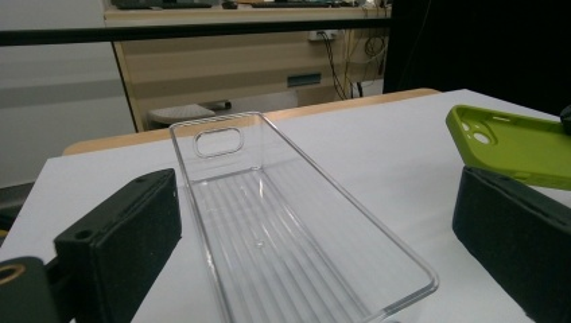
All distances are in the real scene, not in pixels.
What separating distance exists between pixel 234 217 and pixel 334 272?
0.360 ft

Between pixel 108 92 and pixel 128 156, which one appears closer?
pixel 128 156

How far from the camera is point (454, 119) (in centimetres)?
24.5

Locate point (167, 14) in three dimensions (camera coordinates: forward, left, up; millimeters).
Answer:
(1217, 494, 617)

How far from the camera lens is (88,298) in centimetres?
5.7

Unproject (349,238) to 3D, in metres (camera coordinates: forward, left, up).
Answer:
(0.263, -0.058, -0.071)

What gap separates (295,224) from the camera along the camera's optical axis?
0.280 m

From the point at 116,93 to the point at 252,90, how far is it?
64.1cm

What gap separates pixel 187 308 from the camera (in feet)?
0.673

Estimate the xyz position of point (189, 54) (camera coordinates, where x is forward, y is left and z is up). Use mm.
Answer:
(1345, 444, 492)

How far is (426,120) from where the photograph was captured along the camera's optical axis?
50.8 centimetres

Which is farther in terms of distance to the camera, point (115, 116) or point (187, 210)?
point (115, 116)

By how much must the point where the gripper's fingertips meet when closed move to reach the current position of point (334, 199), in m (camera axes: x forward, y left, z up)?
(0.199, -0.042, -0.035)

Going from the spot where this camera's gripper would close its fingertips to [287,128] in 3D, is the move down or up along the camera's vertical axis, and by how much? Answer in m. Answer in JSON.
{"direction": "up", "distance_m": 0.059}

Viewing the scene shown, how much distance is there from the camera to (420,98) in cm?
60.6

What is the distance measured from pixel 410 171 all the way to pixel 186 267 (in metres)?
0.279

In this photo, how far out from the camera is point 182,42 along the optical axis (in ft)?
4.290

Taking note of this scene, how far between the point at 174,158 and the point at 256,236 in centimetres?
18.9

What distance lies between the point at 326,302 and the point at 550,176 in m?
0.187

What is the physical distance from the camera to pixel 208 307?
0.206 metres

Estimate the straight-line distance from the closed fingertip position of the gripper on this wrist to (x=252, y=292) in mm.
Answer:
143

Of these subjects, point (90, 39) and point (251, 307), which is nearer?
point (251, 307)

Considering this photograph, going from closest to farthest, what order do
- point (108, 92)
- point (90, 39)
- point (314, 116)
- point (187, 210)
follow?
point (187, 210) < point (314, 116) < point (90, 39) < point (108, 92)

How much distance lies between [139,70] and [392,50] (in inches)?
48.94

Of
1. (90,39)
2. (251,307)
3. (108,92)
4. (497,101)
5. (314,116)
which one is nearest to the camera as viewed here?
(251,307)

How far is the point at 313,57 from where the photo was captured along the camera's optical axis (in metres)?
1.598

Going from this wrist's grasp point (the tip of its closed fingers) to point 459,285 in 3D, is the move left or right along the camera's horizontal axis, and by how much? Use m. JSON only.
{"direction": "right", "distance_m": 0.123}
